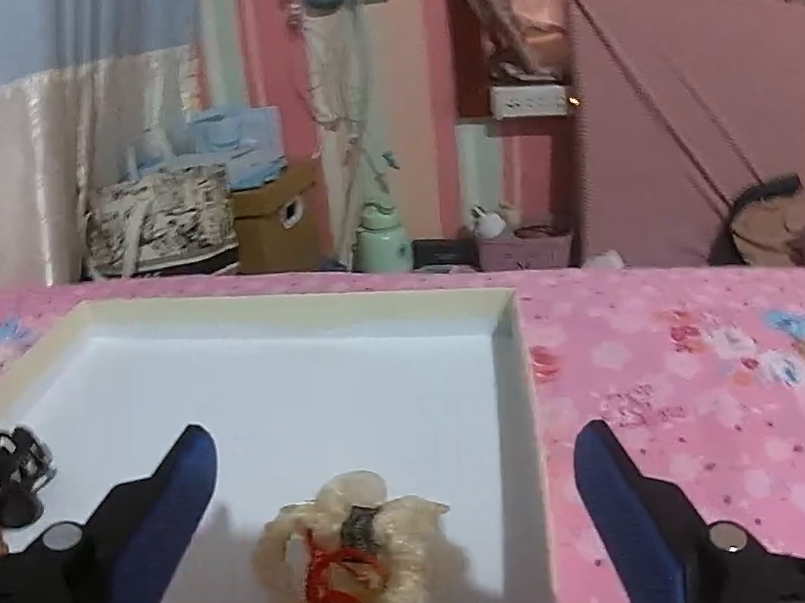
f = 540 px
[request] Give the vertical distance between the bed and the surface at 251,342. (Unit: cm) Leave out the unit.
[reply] 0.0
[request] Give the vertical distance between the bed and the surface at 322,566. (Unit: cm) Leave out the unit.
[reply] 2.1
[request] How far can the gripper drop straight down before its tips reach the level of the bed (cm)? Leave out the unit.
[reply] 10.0
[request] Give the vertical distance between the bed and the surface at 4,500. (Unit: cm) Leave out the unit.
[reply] 1.7
